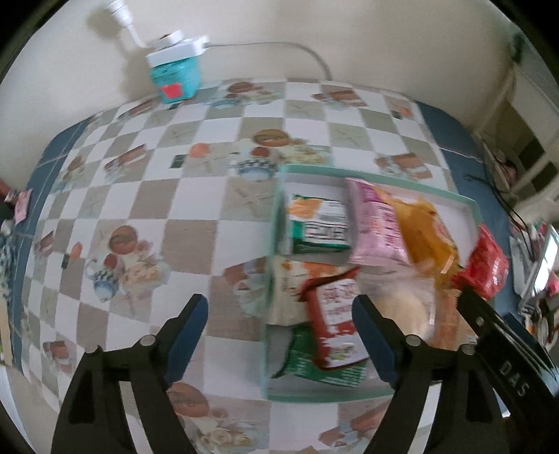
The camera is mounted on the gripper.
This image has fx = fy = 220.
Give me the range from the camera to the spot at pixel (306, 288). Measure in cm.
15.7 cm
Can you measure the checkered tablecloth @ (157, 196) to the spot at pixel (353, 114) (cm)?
32.8 cm
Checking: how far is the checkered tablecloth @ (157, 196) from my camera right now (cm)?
24.1 cm
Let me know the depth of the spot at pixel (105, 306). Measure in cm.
18.6 cm
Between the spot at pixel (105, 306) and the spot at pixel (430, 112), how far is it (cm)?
69.1 cm
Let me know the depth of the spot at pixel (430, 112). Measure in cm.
33.6 cm
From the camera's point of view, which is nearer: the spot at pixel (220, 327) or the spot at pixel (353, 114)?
The spot at pixel (220, 327)
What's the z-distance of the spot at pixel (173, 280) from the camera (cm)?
20.2 cm
